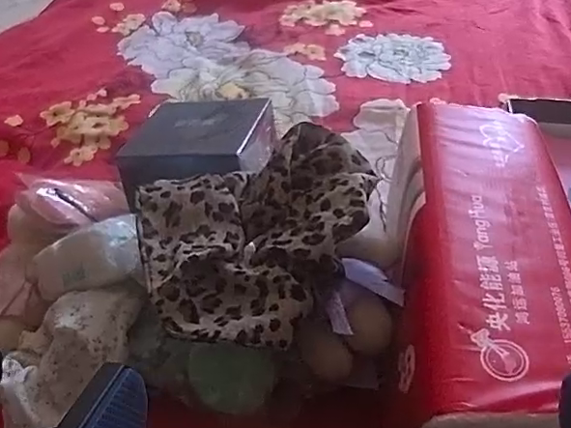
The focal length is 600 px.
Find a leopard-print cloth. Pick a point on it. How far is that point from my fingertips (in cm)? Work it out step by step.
Where the fingertips would meet: at (362, 372), depth ≈ 12.9 cm
Leopard-print cloth: at (237, 254), depth ≈ 22.5 cm
Forward = object depth − fingertip depth = 22.5 − 12.9 = 9.6 cm
Right of the fingertips ≈ -4.7 cm
Down from the fingertips ≈ -1.9 cm
Total distance = √(forward² + right² + down²) = √(9.6² + (-4.7)² + (-1.9)²) = 10.9 cm
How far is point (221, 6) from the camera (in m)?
0.63
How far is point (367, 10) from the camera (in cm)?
61.6
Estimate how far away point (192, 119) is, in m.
0.34
